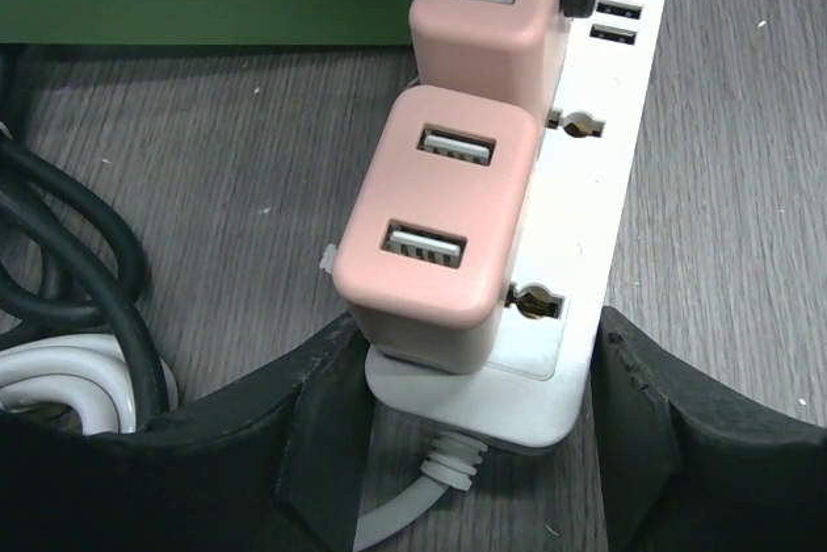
How far into the scene is the white power strip, counting from the camera? Answer: 11.9 centimeters
How much lateral travel brings the tool tip in line with the white power strip? Answer: Right: 0.7 centimeters
